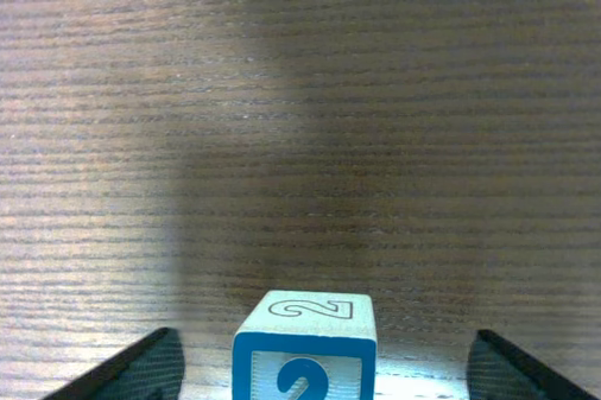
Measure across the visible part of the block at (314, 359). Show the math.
Real size ≈ 3.0 cm
Opposite edges: (233, 359), (375, 359)
Size in pixels = 375 - 233 = 142 px
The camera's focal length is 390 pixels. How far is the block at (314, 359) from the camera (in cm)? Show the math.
Distance = focal length · real size / size in pixels = 390 · 3.0 / 142 = 8.2 cm
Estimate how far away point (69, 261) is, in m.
0.117
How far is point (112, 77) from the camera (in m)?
0.111
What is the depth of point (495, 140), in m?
0.103
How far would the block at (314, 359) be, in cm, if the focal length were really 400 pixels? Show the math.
Distance = focal length · real size / size in pixels = 400 · 3.0 / 142 = 8.5 cm
